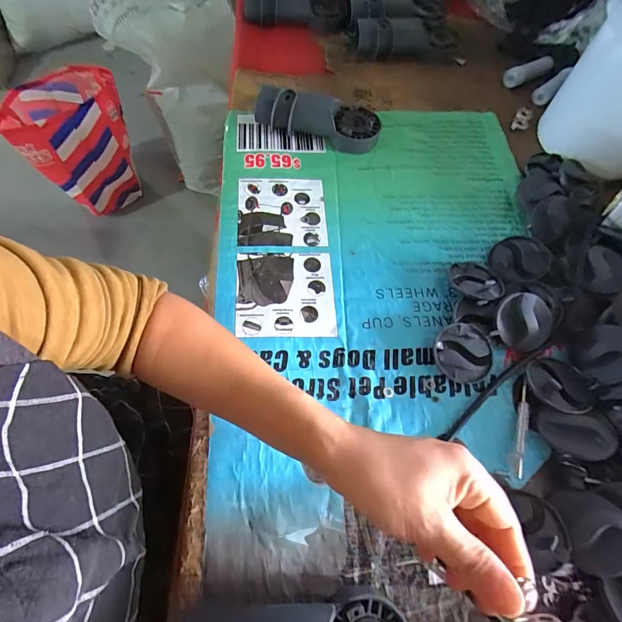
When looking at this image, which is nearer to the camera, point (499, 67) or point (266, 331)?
point (266, 331)

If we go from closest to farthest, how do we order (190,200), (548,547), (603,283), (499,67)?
(548,547) < (603,283) < (499,67) < (190,200)

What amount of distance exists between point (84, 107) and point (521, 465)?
4.169 feet

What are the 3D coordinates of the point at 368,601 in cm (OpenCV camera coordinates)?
(4.1, 21.5, 29.2)

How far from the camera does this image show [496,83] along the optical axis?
57.6cm

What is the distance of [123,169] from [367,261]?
105.4 centimetres

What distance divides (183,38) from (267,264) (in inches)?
32.25

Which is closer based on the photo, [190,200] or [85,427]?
[85,427]

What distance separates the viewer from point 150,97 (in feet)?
3.583

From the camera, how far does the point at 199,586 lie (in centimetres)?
29.5

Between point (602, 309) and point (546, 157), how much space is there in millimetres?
220

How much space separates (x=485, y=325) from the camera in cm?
38.2

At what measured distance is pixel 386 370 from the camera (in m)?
0.376

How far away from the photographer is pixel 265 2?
0.616 metres

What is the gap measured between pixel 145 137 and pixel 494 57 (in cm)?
120.5

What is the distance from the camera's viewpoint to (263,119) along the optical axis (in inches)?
18.81

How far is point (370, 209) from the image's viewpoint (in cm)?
44.9

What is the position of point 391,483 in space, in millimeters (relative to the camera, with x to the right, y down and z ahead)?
(45, 98, 222)

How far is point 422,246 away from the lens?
435 mm

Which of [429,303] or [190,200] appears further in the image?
[190,200]

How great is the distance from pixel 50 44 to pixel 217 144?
927 mm

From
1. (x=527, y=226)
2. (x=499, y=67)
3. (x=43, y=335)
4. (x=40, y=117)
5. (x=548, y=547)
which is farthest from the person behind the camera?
(x=40, y=117)

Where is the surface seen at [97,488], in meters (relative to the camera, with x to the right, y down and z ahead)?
(-0.127, 0.105, 0.215)
